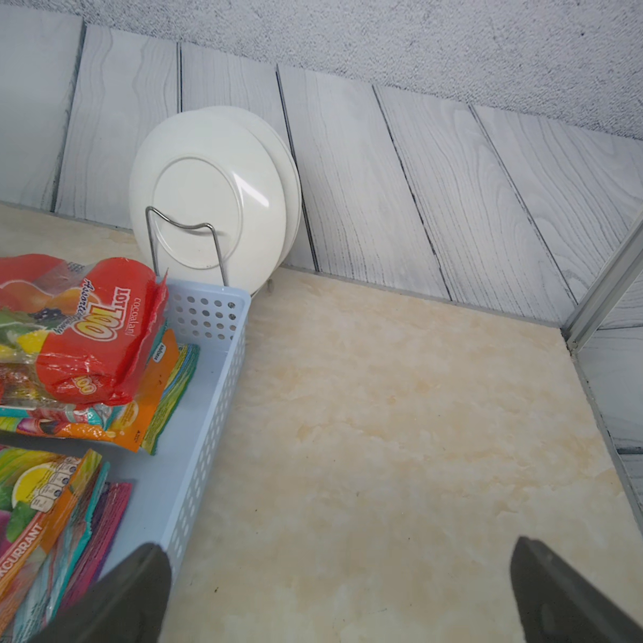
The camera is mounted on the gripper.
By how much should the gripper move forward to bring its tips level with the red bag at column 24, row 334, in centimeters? Approximately 17.3 centimeters.
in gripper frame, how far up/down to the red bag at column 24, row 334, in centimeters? You'd move 2.4 centimeters down.
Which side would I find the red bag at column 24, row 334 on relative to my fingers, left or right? That's left.
